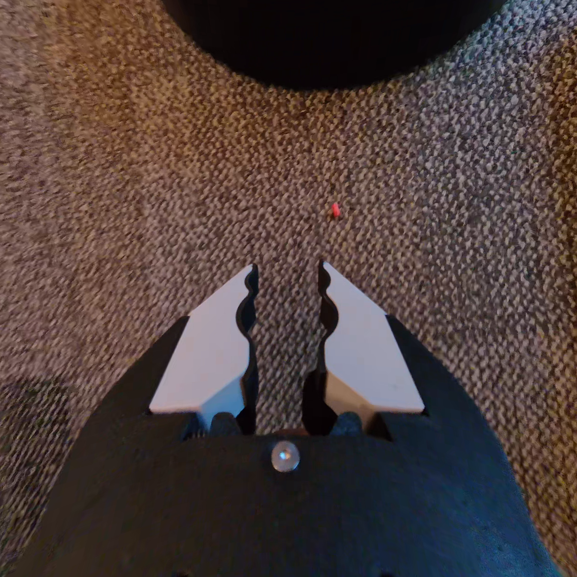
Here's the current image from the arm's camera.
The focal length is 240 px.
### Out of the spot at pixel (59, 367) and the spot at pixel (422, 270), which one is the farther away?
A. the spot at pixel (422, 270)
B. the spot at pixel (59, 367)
B. the spot at pixel (59, 367)

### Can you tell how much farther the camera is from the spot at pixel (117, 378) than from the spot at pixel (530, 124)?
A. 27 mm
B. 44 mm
B. 44 mm

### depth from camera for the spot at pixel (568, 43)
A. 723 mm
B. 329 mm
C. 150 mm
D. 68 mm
C. 150 mm

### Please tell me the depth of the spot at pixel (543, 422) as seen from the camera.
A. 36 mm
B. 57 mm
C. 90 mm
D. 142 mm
D. 142 mm

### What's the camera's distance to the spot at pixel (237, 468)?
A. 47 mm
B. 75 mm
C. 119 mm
A. 47 mm

